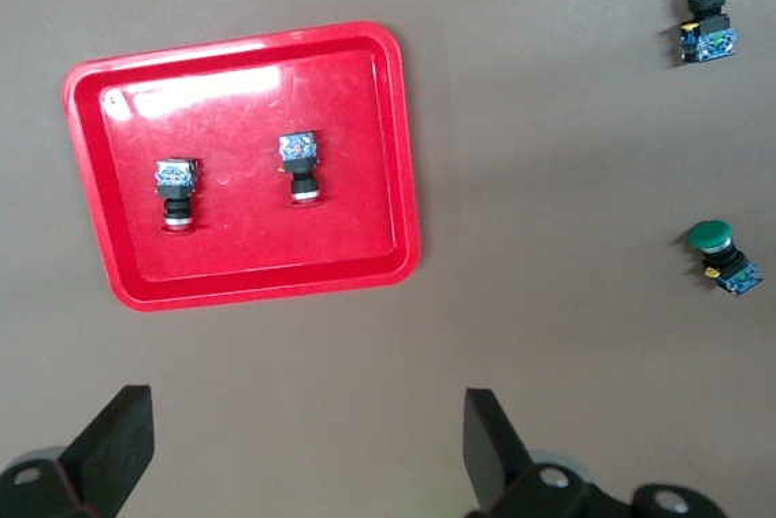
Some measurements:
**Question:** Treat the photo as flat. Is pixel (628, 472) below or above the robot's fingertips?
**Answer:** Below

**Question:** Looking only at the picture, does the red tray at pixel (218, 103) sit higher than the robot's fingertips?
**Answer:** Yes

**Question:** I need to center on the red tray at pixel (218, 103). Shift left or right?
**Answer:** Left

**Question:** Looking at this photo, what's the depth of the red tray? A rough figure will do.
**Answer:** 54 centimetres

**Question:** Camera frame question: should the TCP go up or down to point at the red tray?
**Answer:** Up

